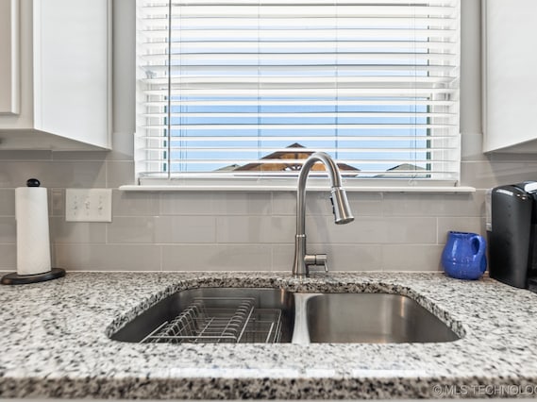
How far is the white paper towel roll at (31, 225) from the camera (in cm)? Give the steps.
Endpoints: (31, 186), (34, 274)
Actual span: about 27.3 cm
Span in the image = sqrt((34 - 31)^2 + (274 - 186)^2) = 88 px
Focal length: about 330 px
Depth = focal length * actual span / span in the image = 330 * 27.3 / 88 = 102.4 cm
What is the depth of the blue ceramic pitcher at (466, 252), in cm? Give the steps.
Endpoints: (464, 232), (464, 279)
Actual span: about 15.5 cm
Span in the image = 279 - 232 = 47 px
Depth = focal length * actual span / span in the image = 330 * 15.5 / 47 = 108.8 cm
